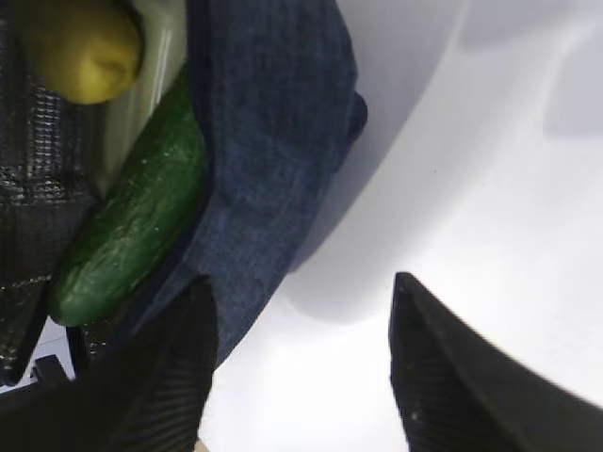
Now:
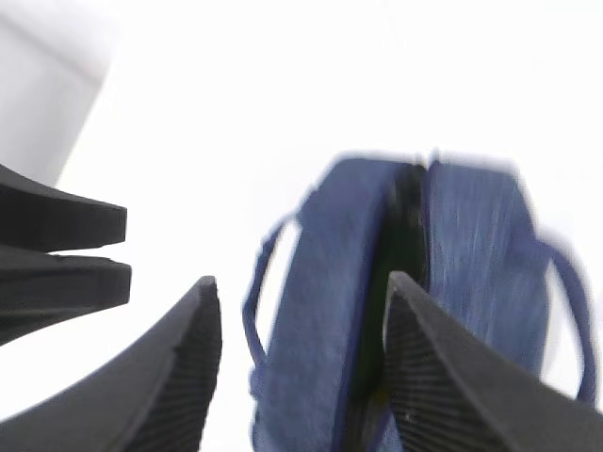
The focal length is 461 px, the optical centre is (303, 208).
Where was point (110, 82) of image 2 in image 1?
out of view
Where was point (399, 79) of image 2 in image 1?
out of view
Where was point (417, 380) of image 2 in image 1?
on the gripper
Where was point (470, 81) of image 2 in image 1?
out of view
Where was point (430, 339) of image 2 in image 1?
on the gripper
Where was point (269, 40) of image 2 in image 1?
out of view
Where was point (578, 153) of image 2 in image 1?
out of view
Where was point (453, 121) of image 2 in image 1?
out of view
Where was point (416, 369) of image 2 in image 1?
on the gripper
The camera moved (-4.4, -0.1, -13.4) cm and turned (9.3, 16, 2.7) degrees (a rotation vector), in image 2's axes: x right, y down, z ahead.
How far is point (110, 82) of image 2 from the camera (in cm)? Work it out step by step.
Same point in image 1: out of view, so can't triangulate
Estimated depth ~ 46.4 cm
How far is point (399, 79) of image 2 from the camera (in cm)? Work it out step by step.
Same point in image 1: out of view, so can't triangulate
Estimated depth ~ 32.1 cm
